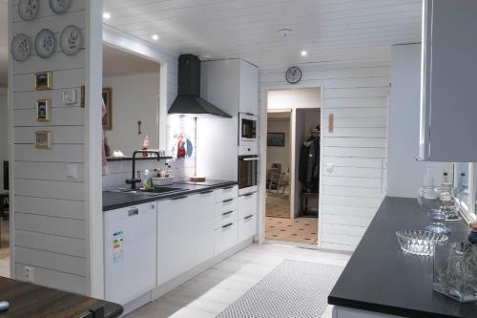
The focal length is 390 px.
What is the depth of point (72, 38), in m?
2.508
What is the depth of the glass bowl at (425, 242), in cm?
162.4
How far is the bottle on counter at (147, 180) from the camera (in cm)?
381.2
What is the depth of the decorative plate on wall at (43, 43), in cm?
261.5
